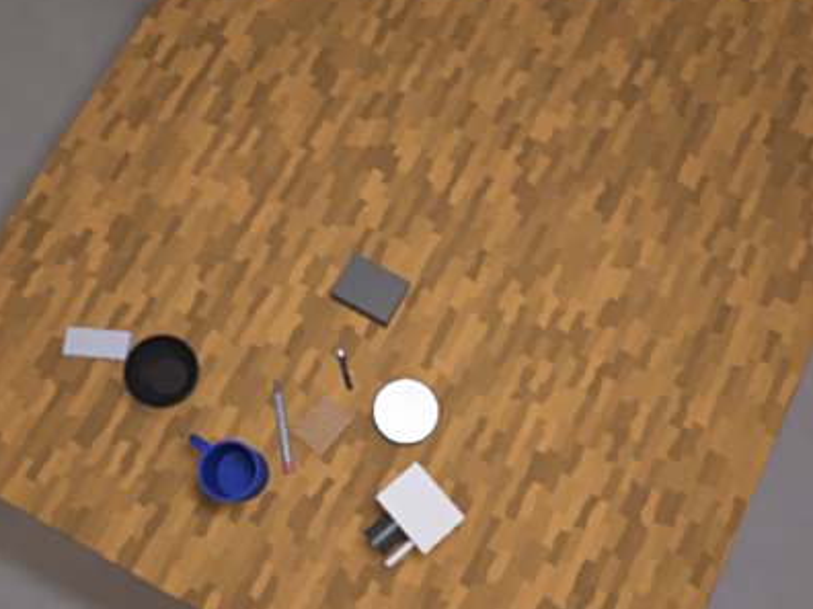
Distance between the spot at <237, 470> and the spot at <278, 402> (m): 0.101 m
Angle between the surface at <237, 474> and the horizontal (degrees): 0°
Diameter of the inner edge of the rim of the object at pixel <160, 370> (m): 0.090 m
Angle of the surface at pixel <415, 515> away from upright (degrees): 90°
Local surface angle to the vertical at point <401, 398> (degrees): 90°
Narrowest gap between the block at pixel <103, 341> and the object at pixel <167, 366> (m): 0.009 m
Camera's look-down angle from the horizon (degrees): 73°
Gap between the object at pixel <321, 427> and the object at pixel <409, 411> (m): 0.023 m
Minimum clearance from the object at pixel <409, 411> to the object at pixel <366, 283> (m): 0.074 m
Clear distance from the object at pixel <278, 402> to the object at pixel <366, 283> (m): 0.131 m
